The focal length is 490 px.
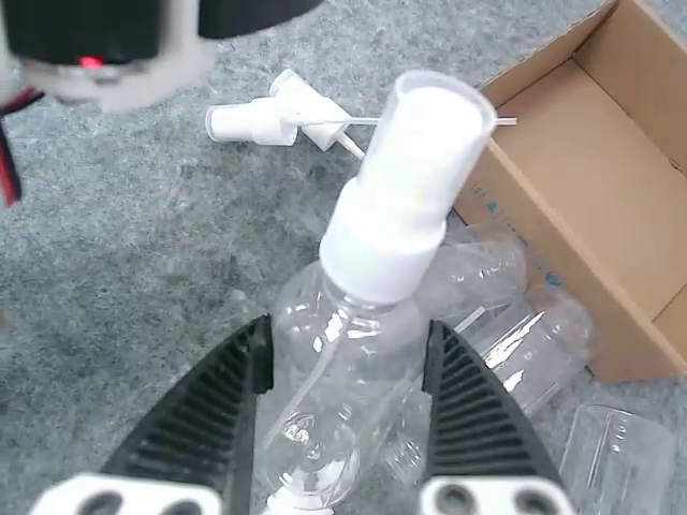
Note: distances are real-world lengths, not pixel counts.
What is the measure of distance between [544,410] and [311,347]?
16.6 centimetres

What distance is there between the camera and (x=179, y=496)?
0.075m

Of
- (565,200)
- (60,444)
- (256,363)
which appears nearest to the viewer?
(256,363)

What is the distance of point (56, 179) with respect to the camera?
233 mm

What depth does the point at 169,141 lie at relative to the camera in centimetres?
25.0

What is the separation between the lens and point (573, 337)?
0.781ft

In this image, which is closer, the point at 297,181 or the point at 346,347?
the point at 346,347

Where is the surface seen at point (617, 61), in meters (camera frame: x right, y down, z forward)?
(0.171, -0.118, 0.299)

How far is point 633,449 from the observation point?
0.242 m

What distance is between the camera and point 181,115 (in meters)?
0.256

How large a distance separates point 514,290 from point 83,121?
0.231 m

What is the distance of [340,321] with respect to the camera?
4.75 inches

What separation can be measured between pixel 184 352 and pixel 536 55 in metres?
0.236

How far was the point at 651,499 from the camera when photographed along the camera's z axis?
0.236m

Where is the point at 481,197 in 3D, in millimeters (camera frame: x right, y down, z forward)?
(69, -28, 237)

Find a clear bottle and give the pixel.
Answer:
(354, 311)
